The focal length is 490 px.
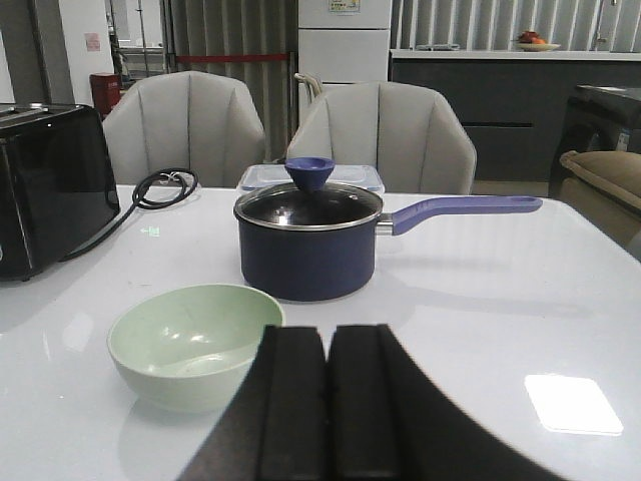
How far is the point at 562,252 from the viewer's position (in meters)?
0.675

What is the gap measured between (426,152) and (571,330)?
3.015 feet

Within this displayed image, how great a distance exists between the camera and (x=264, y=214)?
22.16 inches

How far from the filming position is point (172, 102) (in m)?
1.607

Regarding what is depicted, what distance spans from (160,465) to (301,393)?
299 mm

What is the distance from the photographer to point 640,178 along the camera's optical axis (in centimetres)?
136.0

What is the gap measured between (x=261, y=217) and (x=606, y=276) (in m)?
0.426

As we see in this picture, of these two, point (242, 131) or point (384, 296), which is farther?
point (242, 131)

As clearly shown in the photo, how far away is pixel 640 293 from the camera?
568 mm

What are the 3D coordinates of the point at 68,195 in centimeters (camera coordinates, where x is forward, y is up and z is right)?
(63.8, 4.2, -31.9)

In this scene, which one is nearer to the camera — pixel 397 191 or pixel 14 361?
pixel 14 361

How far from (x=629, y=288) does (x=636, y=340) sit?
0.121 metres

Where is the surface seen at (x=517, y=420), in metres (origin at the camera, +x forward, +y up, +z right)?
(0.378, -0.145, 0.152)

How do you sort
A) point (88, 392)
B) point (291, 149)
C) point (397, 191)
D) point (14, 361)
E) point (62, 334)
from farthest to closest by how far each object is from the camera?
point (397, 191), point (291, 149), point (62, 334), point (14, 361), point (88, 392)

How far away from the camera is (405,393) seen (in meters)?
0.088

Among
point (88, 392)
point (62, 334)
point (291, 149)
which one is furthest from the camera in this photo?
point (291, 149)

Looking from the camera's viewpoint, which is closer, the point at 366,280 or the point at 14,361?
the point at 14,361

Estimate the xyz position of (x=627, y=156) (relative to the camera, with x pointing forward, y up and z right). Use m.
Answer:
(1.517, 0.220, 0.945)

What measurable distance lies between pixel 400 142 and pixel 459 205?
0.858 metres

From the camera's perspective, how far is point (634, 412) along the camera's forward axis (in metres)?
0.385

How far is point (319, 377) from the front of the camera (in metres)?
0.094

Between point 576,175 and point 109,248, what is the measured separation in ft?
4.959

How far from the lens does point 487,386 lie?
0.414 meters
